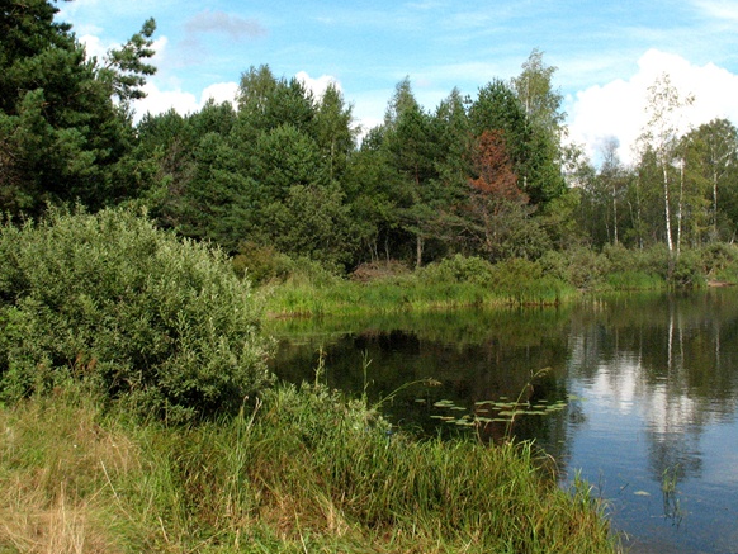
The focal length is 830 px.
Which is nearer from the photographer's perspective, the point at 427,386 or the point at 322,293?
the point at 427,386

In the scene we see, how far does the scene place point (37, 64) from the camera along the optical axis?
15614 millimetres

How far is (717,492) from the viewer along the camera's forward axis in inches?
414

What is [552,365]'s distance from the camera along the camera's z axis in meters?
20.7

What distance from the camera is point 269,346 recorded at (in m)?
10.7

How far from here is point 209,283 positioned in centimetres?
1020

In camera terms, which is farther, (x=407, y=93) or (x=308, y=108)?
(x=407, y=93)

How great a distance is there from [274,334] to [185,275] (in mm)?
17722

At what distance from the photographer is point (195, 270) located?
10.4 meters

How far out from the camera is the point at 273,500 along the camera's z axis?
23.9ft

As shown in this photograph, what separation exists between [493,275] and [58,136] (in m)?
26.9

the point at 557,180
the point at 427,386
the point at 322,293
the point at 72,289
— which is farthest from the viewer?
the point at 557,180

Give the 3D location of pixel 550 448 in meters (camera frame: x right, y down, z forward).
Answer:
(2.73, 2.56, 12.50)

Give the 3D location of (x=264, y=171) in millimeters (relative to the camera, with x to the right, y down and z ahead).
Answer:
(-6023, -6078, 47957)

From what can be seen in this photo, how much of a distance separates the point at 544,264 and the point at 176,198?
67.0 ft

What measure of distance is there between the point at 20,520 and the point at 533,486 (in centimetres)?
445

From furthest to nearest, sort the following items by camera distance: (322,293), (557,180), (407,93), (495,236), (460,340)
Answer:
1. (407,93)
2. (557,180)
3. (495,236)
4. (322,293)
5. (460,340)

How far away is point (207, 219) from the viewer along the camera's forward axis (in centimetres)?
5348

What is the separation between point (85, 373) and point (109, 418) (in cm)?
98

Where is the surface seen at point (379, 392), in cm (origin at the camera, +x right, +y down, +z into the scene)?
(22, 236, 1715)

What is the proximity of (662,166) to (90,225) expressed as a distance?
156ft

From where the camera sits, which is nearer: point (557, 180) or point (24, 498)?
point (24, 498)

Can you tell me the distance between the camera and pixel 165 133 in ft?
192
